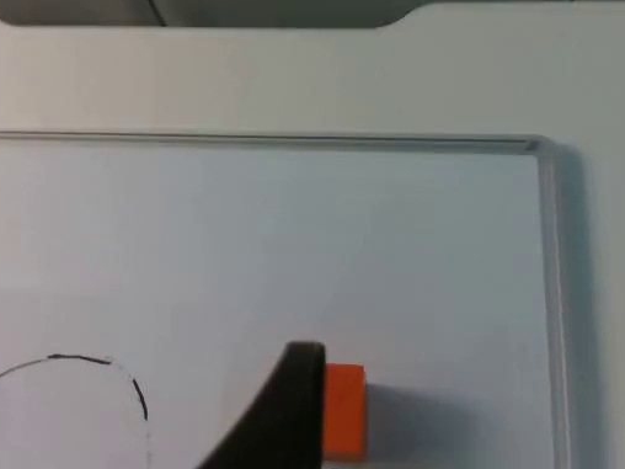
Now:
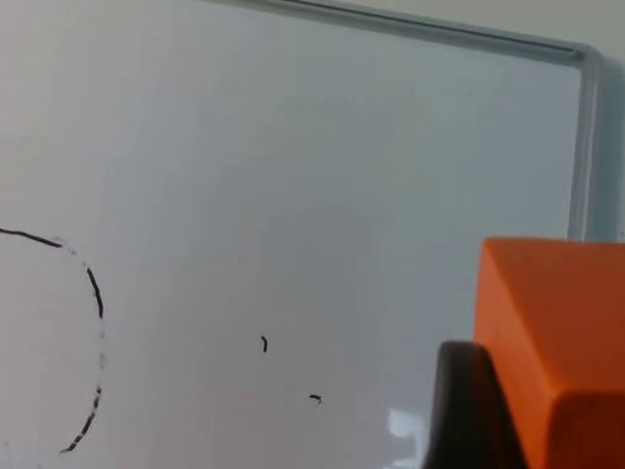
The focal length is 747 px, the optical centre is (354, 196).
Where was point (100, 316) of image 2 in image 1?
[145, 418]
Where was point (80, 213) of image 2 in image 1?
[125, 333]
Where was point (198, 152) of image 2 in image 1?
[218, 269]
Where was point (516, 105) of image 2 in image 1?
[484, 194]
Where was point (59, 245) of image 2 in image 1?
[109, 362]
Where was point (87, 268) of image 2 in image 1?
[133, 379]
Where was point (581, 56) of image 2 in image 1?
[535, 144]
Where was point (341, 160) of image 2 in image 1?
[338, 260]
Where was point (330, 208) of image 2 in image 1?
[332, 302]
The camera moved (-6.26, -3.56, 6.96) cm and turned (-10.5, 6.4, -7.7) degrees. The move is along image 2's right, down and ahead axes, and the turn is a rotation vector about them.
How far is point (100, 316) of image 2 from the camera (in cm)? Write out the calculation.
Match in image 1: (145, 418)
Lens distortion: small
With the camera's turn undone = (145, 418) rotated by (10.5, -6.4, 7.7) degrees = (41, 246)
Parallax in y = 246 - 316 = -70 px
Pixels from centre = 246 - 196 = 50 px
Depth = (focal length * move down - pixels from centre * move ahead) / parallax = (747 * (-3.56) - 50 * 6.96) / (-70) = (-2659.32 - 348) / (-70) = -3007.32 / (-70) = 43.0 cm
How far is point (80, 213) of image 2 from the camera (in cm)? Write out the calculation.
Match in image 1: (125, 333)
Lens distortion: small
With the camera's turn undone = (125, 333) rotated by (10.5, -6.4, 7.7) degrees = (26, 159)
Parallax in x = 26 - 80 = -54 px
Pixels from centre = 26 - 354 = -328 px
Depth = (focal length * move right - pixels from centre * move ahead) / parallax = (747 * (-6.26) - (-328) * 6.96) / (-54) = (-4676.22 - (-2282.88)) / (-54) = -2393.34 / (-54) = 44.3 cm
